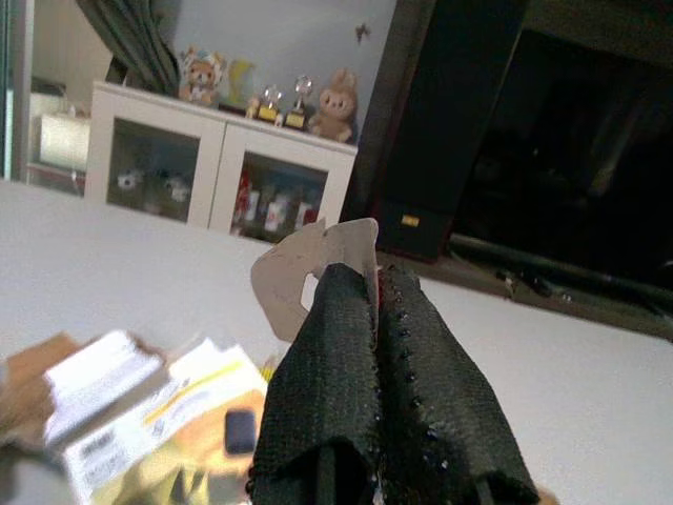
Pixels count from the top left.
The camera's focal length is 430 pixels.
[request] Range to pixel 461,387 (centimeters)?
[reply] 6.1cm
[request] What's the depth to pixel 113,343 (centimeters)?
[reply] 30.0cm
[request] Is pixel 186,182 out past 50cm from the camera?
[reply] Yes
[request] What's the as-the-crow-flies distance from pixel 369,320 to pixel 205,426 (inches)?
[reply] 7.7in
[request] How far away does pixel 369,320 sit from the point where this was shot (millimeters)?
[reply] 74mm
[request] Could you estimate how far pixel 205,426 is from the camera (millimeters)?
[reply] 233mm
